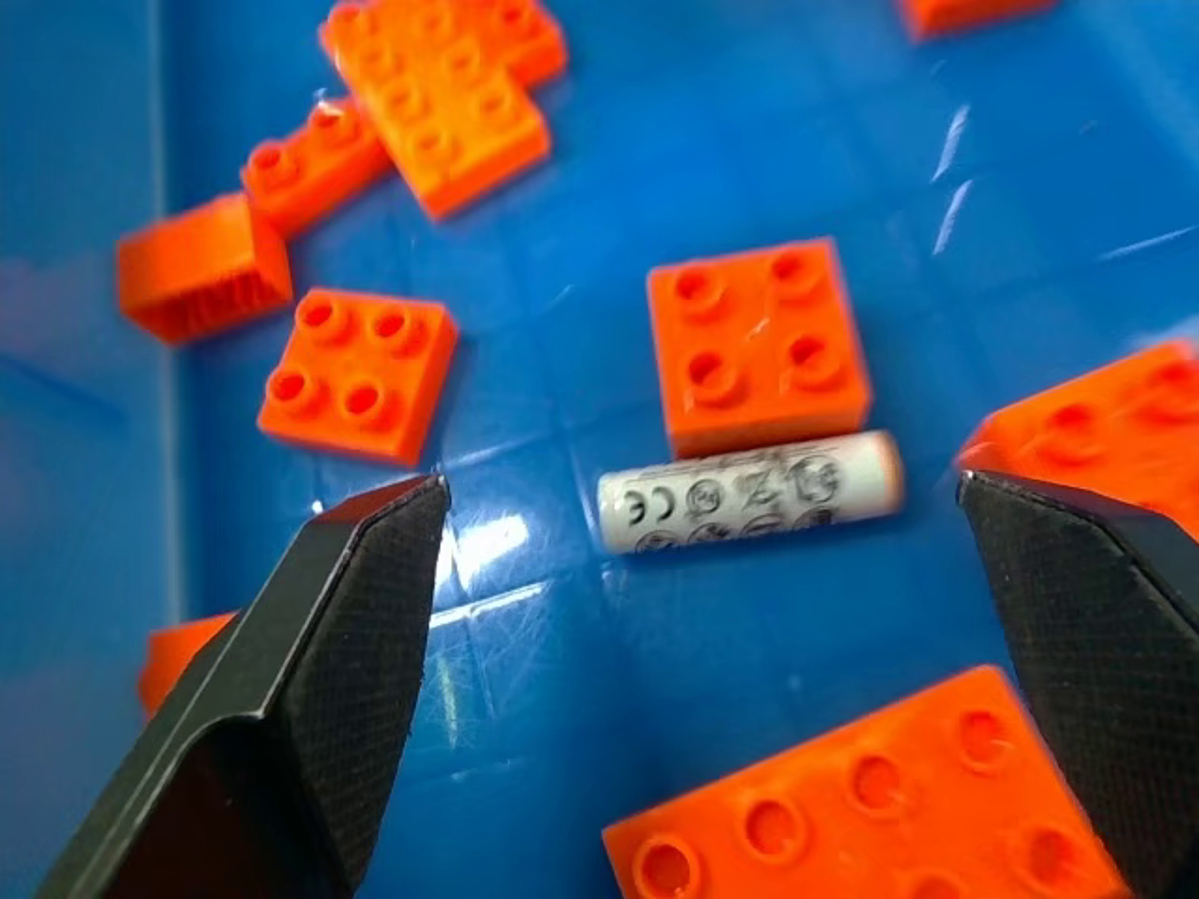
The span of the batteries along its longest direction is 50 millimeters.
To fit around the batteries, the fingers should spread 14 millimeters.
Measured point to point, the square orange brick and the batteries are 27 millimeters apart.
